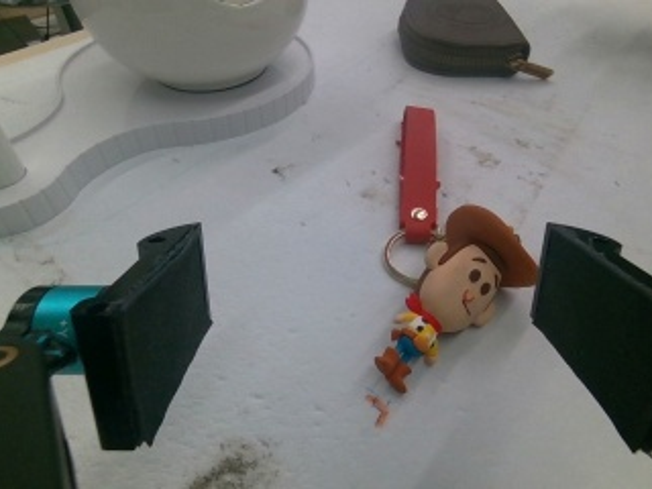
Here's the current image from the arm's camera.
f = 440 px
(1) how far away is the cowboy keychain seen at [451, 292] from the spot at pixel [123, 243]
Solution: 14.2 cm
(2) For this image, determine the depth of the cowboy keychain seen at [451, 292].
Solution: 15.5 cm
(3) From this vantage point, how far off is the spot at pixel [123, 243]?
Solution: 19.8 cm
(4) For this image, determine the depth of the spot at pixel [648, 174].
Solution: 24.1 cm
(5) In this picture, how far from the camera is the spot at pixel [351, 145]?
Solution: 25.5 cm
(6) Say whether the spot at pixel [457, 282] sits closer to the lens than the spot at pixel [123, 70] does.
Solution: Yes
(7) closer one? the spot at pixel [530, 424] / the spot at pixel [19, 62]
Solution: The spot at pixel [530, 424]
